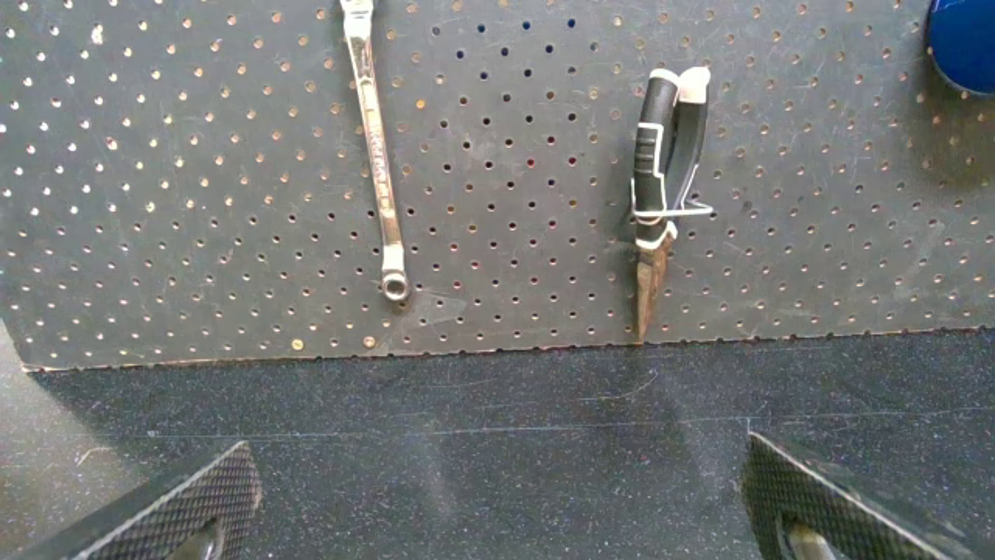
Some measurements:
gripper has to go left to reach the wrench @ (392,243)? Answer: yep
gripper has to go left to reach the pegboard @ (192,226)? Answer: yep
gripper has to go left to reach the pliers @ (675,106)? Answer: nope
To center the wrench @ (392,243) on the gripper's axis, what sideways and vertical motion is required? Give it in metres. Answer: left by 0.077m / down by 0.051m
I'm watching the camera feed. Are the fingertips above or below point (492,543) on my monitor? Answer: above
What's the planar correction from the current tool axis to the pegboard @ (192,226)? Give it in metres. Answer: left by 0.209m / down by 0.041m
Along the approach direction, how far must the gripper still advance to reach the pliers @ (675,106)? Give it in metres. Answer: 0.238m
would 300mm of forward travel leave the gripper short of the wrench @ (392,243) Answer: nope
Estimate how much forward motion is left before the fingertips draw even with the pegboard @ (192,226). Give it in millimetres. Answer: 227mm
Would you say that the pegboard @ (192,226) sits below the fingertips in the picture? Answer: nope
